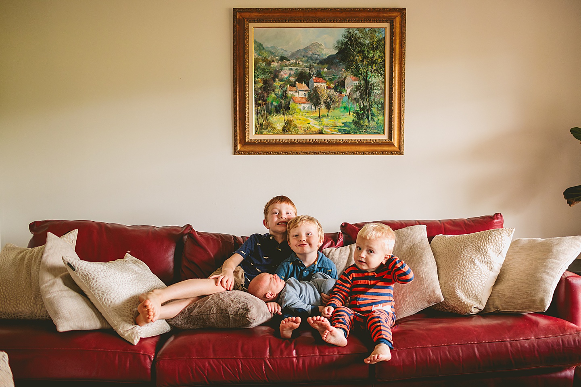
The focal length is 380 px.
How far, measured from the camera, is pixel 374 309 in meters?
1.71

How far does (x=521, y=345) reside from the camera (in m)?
1.58

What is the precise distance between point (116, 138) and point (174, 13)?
94cm

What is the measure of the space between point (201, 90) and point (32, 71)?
3.79ft

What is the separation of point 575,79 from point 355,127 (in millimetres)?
1562

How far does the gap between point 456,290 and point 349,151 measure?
3.82ft

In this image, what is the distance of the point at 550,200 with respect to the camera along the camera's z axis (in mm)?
2678

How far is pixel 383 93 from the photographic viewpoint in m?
2.62

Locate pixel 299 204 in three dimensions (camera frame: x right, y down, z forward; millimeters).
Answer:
(66, 77, 2662)

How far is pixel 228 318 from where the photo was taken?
1673 millimetres

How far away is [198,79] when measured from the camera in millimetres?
2602

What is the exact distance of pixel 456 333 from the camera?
5.34 ft

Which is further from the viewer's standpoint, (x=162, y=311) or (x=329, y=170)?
(x=329, y=170)

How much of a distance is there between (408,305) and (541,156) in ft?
5.31

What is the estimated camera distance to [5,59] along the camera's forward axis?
8.50 ft

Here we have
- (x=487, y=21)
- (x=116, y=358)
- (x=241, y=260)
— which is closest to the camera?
(x=116, y=358)

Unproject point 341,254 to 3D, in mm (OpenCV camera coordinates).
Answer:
(286, 342, 2119)

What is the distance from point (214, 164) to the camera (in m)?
2.63

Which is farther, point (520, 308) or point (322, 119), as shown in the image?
point (322, 119)

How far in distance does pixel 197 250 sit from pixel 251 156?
2.61 feet

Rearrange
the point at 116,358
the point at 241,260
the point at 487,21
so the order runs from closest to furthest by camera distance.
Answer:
the point at 116,358, the point at 241,260, the point at 487,21

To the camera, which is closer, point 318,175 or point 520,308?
point 520,308

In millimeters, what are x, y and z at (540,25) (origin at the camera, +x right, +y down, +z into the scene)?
(1716, -1156, 2621)
